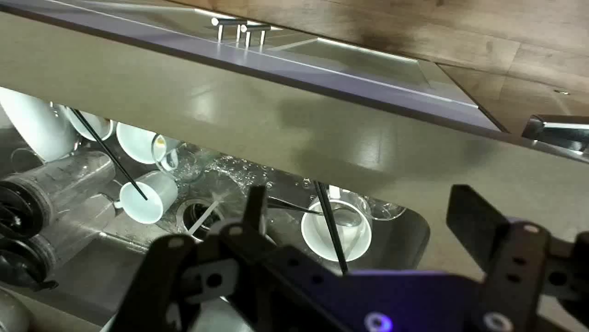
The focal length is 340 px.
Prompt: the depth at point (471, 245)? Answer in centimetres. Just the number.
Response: 14.1

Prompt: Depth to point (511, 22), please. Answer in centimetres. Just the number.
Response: 99.2

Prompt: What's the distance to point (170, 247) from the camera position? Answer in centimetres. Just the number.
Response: 10.5

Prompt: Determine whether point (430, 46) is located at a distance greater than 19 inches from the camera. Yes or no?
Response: yes

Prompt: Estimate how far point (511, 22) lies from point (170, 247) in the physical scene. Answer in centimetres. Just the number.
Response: 119.8

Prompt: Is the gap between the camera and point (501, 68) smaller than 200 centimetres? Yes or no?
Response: yes

